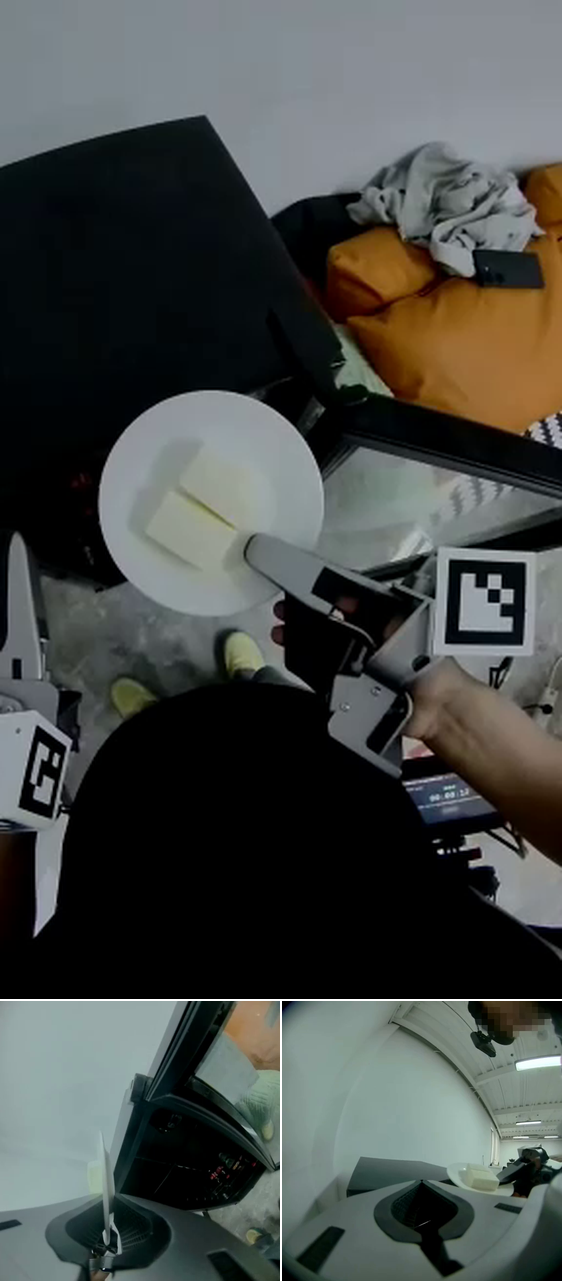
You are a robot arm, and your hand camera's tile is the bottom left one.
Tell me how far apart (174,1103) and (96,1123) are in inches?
23.18

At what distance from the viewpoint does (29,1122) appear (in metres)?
0.471

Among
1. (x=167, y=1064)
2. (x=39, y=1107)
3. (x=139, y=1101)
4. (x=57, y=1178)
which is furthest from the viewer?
(x=57, y=1178)

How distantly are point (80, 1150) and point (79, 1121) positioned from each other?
23.2 cm

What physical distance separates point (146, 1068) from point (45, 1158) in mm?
1051

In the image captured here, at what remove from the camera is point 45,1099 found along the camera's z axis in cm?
45.1

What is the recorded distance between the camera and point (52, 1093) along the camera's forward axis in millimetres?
453

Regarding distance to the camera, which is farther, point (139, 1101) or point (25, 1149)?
point (25, 1149)

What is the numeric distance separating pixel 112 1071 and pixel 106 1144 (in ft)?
1.562

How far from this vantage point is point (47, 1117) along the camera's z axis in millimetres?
505

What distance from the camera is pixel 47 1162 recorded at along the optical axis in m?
0.637

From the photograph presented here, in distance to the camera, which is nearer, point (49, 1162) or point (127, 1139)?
point (127, 1139)

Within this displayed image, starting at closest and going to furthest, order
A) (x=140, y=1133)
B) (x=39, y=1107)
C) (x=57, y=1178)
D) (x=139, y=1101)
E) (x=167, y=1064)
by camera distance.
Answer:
1. (x=167, y=1064)
2. (x=139, y=1101)
3. (x=140, y=1133)
4. (x=39, y=1107)
5. (x=57, y=1178)

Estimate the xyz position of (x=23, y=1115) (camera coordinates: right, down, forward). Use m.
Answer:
(-0.870, -0.223, 0.432)

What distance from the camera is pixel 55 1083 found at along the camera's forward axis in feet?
1.427

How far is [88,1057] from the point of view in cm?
42.9

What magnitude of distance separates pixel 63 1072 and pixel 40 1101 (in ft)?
0.861

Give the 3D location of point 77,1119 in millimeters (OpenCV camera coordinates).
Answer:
(-408, -147, 567)

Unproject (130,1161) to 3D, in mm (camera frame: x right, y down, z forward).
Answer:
(-19, 45, 216)

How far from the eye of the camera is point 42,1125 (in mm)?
515

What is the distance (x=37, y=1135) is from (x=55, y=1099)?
35.1 centimetres

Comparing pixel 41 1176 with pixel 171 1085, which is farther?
pixel 41 1176

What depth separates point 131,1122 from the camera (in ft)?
0.591
